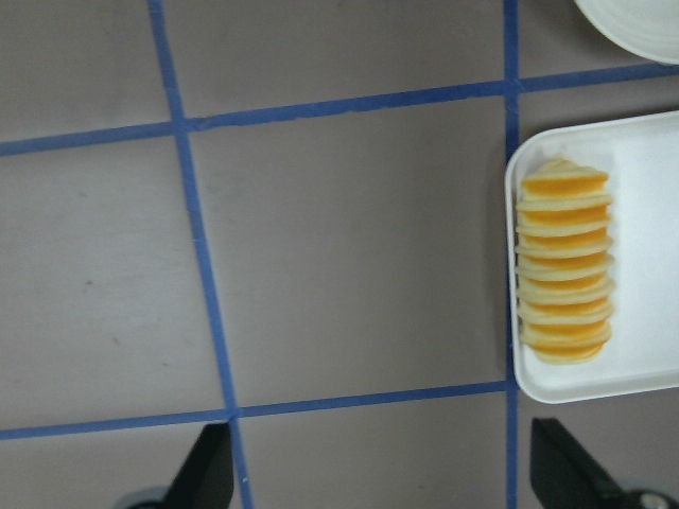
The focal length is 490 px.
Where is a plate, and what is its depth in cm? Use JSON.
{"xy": [634, 148], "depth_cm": 35.7}
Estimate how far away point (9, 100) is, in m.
0.349
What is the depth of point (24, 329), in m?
0.400
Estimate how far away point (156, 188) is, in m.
0.367
